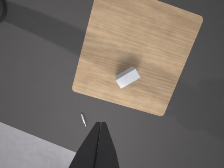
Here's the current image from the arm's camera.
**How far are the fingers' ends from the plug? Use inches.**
14

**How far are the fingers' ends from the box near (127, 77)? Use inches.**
10

